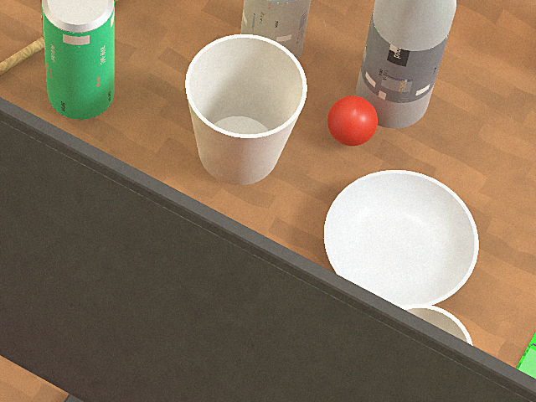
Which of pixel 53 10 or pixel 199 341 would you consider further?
pixel 53 10

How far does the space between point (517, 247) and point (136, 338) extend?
43.4cm

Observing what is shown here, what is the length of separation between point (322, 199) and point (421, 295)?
0.112 meters

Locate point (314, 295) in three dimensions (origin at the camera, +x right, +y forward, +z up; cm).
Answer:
(2.3, 92.3, -4.8)

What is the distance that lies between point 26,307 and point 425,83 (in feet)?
1.371

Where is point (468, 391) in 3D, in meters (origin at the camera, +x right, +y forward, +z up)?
(0.101, 0.921, -0.096)

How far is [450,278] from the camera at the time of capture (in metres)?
1.395

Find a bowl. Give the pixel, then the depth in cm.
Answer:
(402, 237), 141.9 cm

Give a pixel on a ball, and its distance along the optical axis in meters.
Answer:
[352,121], 1.427 meters

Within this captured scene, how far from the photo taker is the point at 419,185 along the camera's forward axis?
142.5cm

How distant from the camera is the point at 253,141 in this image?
134.9cm

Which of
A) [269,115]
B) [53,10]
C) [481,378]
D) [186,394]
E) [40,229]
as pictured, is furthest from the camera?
[269,115]

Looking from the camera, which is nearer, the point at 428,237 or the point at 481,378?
the point at 481,378

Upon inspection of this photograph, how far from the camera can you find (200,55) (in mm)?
1373

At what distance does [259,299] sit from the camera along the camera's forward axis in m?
0.961

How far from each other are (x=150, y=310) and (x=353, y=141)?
1.397ft

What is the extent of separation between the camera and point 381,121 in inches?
57.58

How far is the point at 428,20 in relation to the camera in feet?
4.399

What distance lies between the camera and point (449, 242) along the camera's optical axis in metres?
1.415
